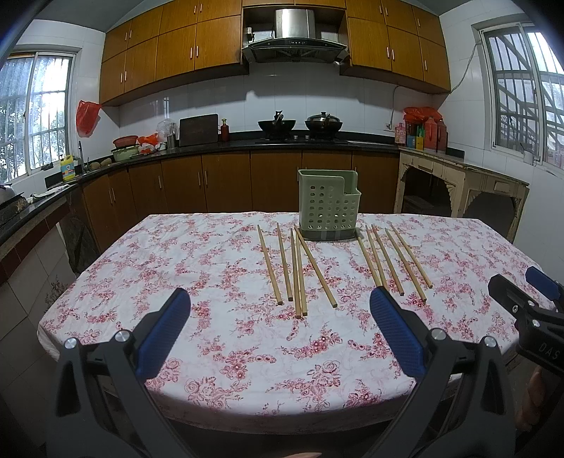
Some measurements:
The depth of the green perforated holder near 327,211 exceeds that of the worktop near 219,352 by 221mm.
From the lens, the spot at 338,189 is about 420mm away.
Along the camera's viewing axis, the spot at 434,289 is 301mm out.
Measured in 3D, the distance from the worktop near 219,352 to the spot at 434,289 is 354mm.
The depth of the spot at 357,127 is 1894mm.
